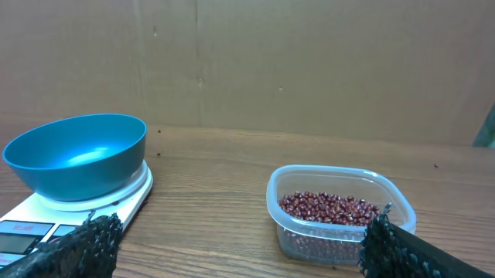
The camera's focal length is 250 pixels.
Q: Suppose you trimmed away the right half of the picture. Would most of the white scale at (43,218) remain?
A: Yes.
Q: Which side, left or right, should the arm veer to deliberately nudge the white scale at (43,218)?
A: Left.
